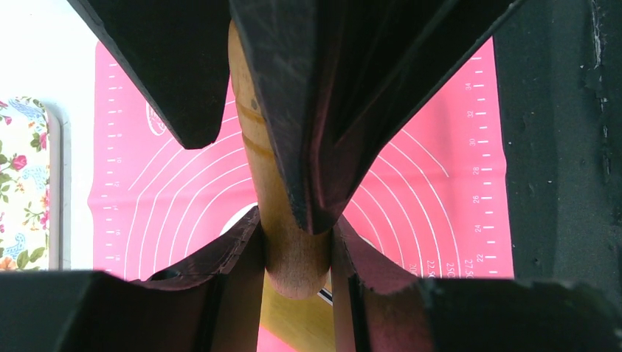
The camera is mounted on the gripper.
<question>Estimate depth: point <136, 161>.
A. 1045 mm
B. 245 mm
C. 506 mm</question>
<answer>B.</answer>
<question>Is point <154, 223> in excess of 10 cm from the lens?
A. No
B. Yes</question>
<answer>B.</answer>
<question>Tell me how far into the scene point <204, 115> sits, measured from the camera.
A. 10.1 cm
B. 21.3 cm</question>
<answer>A.</answer>
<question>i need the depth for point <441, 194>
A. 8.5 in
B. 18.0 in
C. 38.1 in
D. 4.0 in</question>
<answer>A.</answer>
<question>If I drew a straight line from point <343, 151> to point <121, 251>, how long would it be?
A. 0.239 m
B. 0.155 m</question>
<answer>A.</answer>
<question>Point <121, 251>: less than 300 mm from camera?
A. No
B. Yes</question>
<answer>B.</answer>
